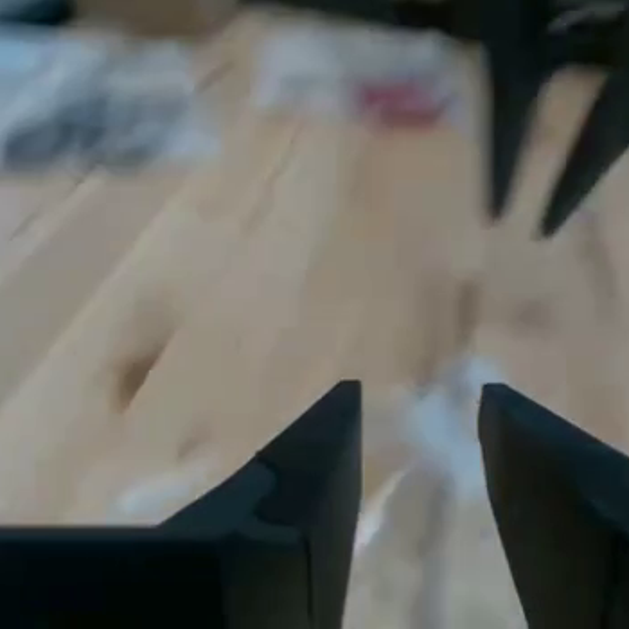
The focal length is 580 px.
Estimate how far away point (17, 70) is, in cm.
38.4
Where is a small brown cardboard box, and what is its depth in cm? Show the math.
Pixel: (139, 8)
Opposite edges: (76, 8), (236, 8)
Apparent size = 236 − 76 = 160 px
Actual size ≈ 13.0 cm
Distance from the camera = focal length × actual size ÷ apparent size = 580 × 13.0 ÷ 160 = 47.1 cm
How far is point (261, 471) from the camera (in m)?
0.070
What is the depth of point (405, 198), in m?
0.354
